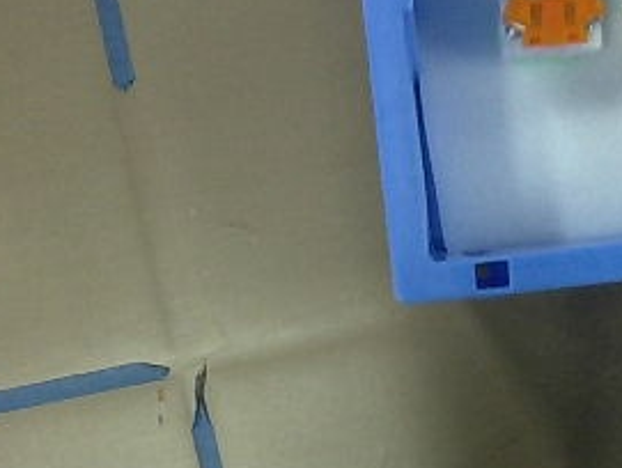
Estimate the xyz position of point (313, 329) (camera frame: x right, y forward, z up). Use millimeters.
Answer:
(1, 462, -41)

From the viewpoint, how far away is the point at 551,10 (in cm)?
38.5

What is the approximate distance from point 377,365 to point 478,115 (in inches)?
4.50

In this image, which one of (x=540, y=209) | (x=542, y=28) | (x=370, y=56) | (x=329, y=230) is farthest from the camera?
(x=329, y=230)

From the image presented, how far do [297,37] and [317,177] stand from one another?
0.059 metres

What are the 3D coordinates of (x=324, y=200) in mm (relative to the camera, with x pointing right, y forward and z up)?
(6, 461, 14)

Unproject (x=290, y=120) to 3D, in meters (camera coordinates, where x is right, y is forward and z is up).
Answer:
(-0.008, 0.463, 0.048)

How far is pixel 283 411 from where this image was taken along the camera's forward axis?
0.463 m

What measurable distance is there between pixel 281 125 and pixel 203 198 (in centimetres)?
4.6

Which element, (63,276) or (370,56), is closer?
(370,56)

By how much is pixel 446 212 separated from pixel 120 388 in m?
0.164

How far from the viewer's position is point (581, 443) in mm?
447

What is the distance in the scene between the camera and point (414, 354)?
45.6 centimetres

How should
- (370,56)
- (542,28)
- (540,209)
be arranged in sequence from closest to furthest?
(370,56) < (542,28) < (540,209)

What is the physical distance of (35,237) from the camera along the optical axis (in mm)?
477

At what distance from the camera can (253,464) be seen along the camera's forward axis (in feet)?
1.527

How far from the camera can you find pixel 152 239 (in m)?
0.470

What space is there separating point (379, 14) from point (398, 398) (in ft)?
0.642

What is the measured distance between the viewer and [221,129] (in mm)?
466

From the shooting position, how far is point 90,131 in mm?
474

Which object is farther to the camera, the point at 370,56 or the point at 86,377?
the point at 86,377

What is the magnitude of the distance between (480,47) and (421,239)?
0.141 m
